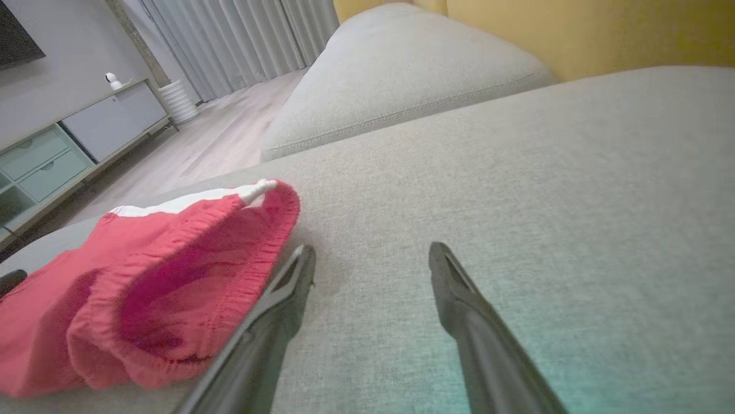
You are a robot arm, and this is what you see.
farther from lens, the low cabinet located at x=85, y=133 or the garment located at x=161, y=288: low cabinet
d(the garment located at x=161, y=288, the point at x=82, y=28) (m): 3.49
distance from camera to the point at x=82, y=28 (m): 2.17
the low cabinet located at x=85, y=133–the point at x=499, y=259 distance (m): 2.67
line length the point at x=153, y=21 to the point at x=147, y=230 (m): 4.31
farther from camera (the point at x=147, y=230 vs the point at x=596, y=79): point at x=596, y=79
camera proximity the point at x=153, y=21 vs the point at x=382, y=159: point at x=382, y=159
